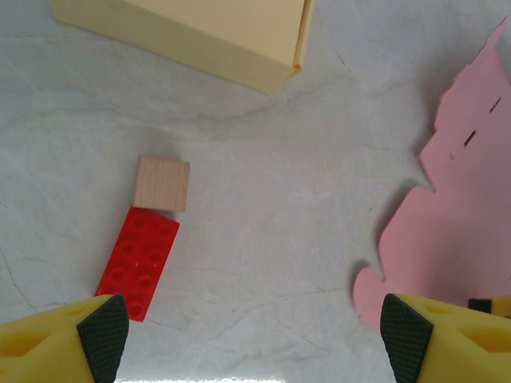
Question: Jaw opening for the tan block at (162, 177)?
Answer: Around 2.8 centimetres across.

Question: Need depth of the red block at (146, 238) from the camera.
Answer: It's about 18.6 centimetres away.

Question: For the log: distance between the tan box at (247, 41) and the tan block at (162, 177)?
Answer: Looks like 9.7 centimetres.

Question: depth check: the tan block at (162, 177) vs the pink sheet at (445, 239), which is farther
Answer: The pink sheet, it's more distant.

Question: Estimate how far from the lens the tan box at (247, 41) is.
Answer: Its depth is about 18.9 centimetres.

